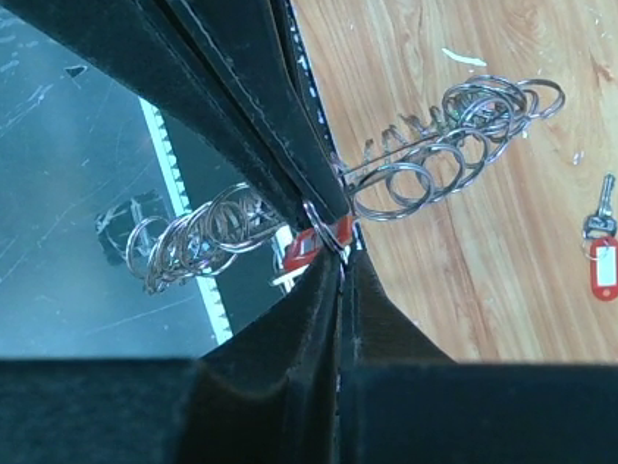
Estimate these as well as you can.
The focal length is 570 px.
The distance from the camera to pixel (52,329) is 47.8 cm.
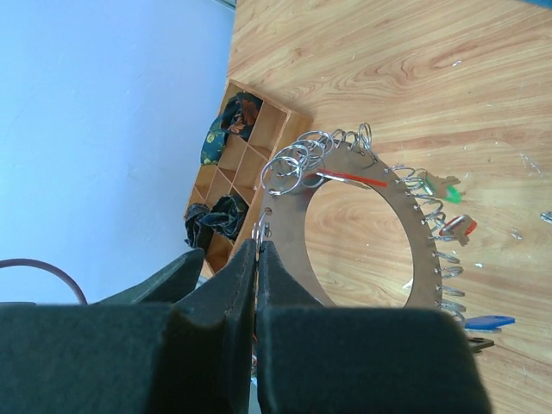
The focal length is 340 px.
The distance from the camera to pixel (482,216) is 32.4 cm.
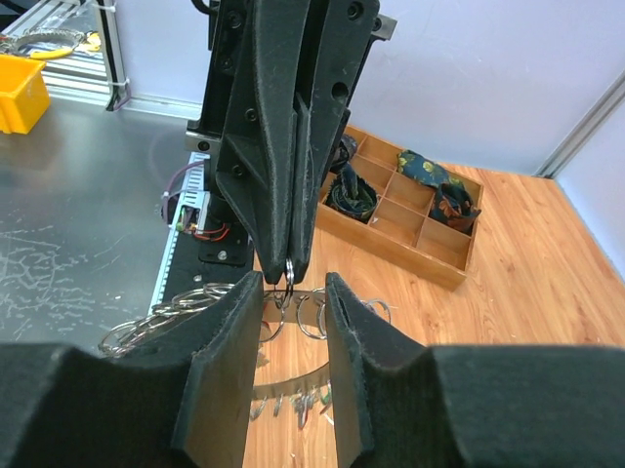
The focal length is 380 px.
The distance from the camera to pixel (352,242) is 64.1 cm.
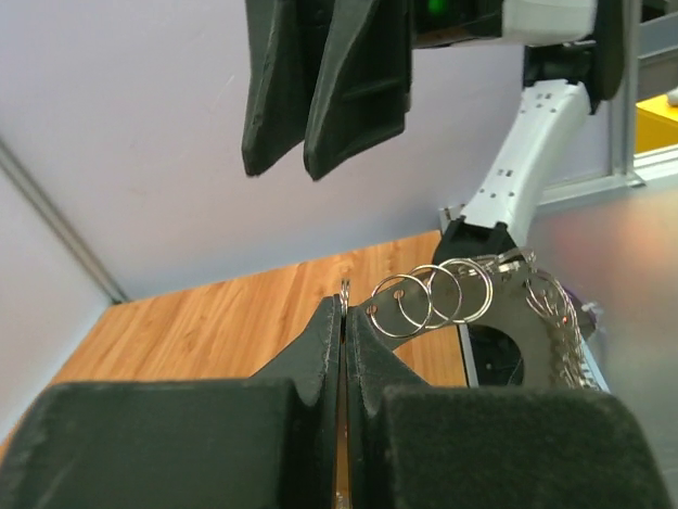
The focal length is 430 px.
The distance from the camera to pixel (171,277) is 91.5 cm.
